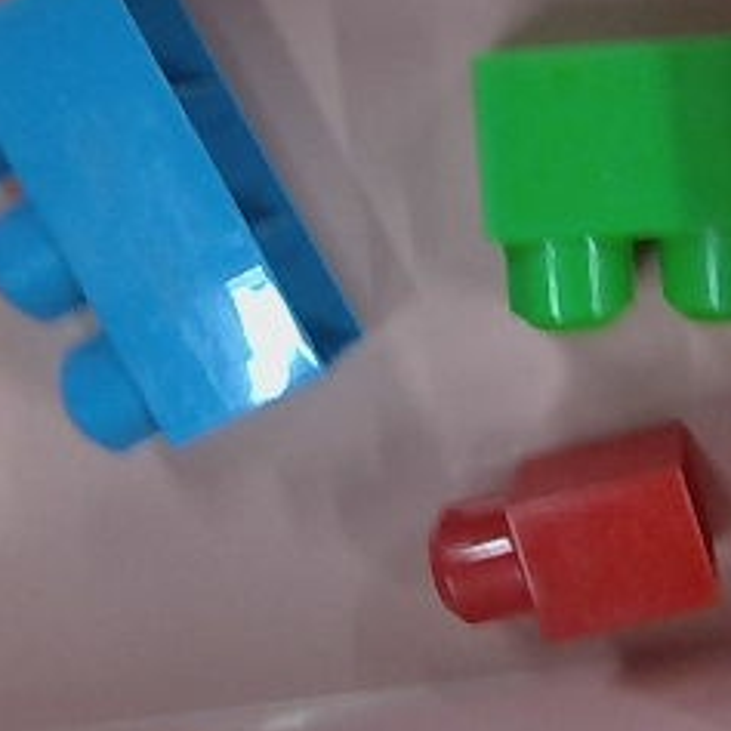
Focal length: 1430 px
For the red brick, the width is 1.6 inches.
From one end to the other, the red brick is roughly 2.3 inches.
